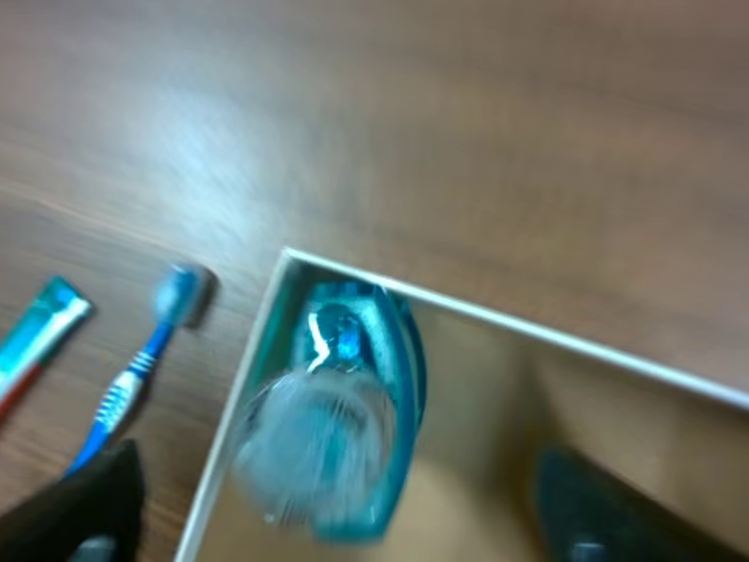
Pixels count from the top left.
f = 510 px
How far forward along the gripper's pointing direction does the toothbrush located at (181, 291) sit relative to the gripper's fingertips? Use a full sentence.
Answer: Moving straight along its axis, the tool tip reaches the level of the toothbrush located at (181, 291) after 18.0 centimetres.
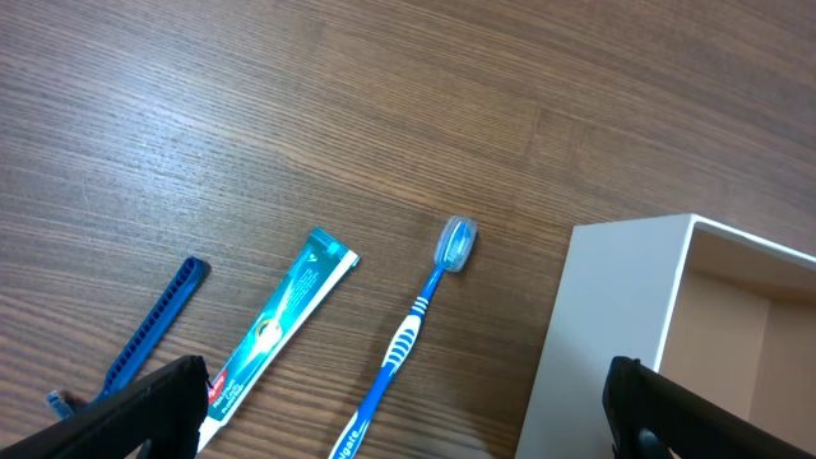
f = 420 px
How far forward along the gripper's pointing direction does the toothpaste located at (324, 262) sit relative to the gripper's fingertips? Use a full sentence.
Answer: Moving straight along its axis, the tool tip reaches the level of the toothpaste located at (324, 262) after 15.3 centimetres.
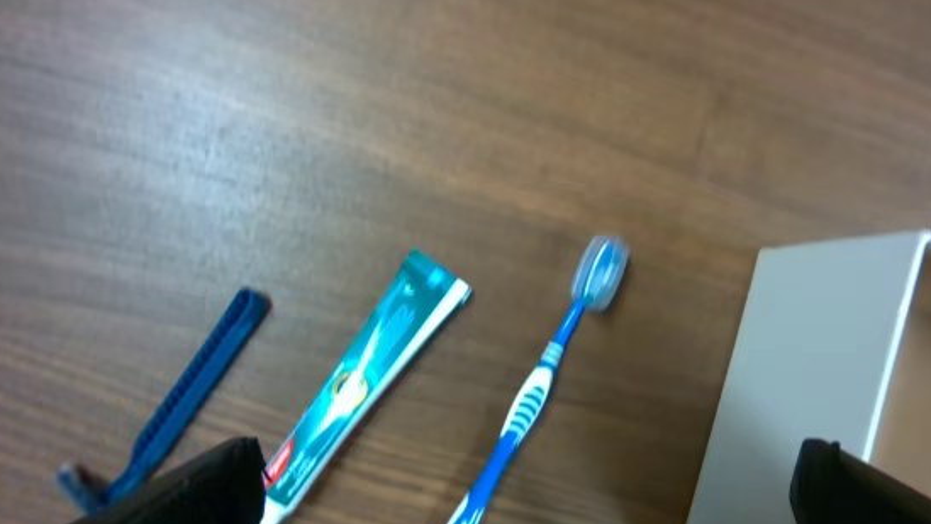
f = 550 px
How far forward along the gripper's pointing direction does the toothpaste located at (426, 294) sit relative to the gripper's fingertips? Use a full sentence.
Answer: Moving straight along its axis, the tool tip reaches the level of the toothpaste located at (426, 294) after 15.5 centimetres.
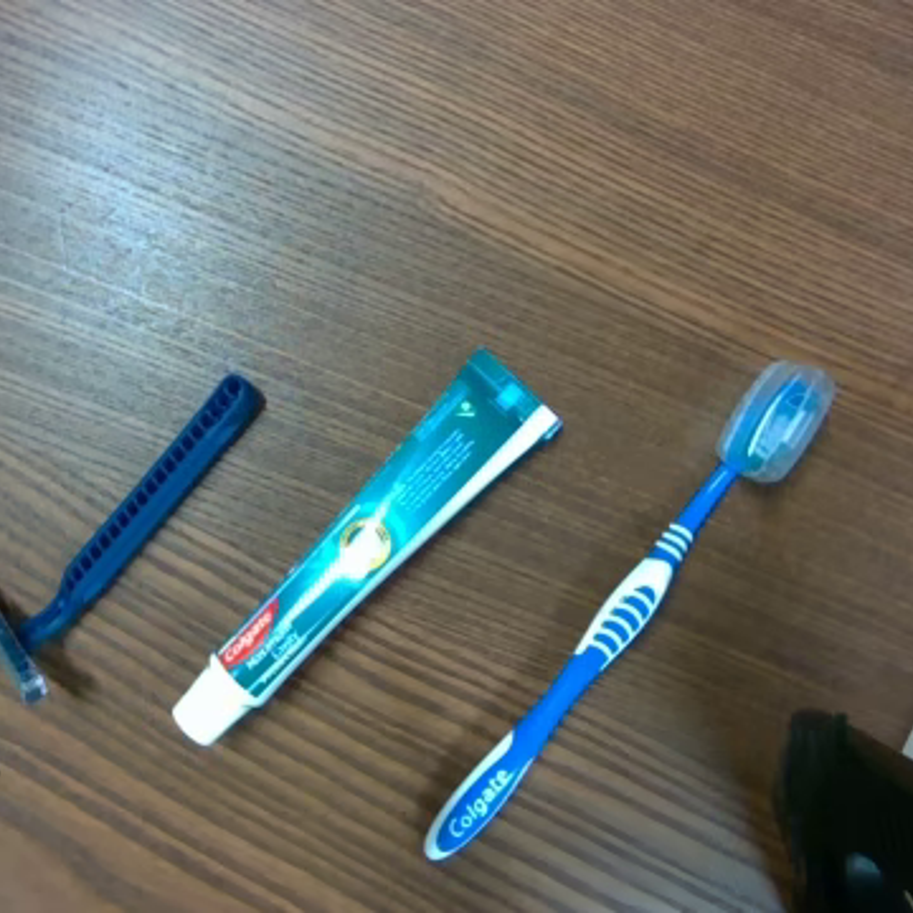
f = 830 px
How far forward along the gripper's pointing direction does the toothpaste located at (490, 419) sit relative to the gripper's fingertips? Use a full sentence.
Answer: Moving straight along its axis, the tool tip reaches the level of the toothpaste located at (490, 419) after 15.9 centimetres.
